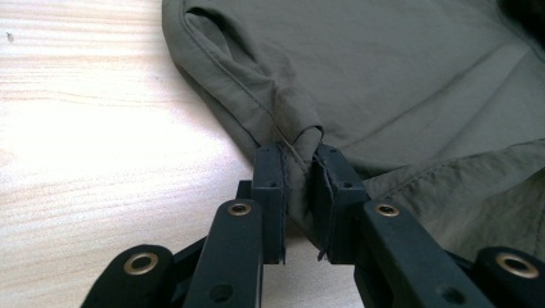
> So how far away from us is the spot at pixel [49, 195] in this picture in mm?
105
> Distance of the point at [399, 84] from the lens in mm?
175
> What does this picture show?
A black two-fingered gripper is pinching the edge of a grayish-green piece of fabric on a light wooden surface.
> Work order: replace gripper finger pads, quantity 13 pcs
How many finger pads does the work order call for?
The work order calls for 13 pcs.
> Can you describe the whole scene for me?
A grayish-green cloth with stitched seams lies over a pale surface with wood grain, covering much of the upper right of the view. Two black gripper fingers reach up from the bottom, with a bunched part of the cloth between them. Bright light reflects off the bare surface on the left, and something dark shows in the top right corner.
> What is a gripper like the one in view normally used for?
It is normally used for grasping and holding objects so they can be moved.
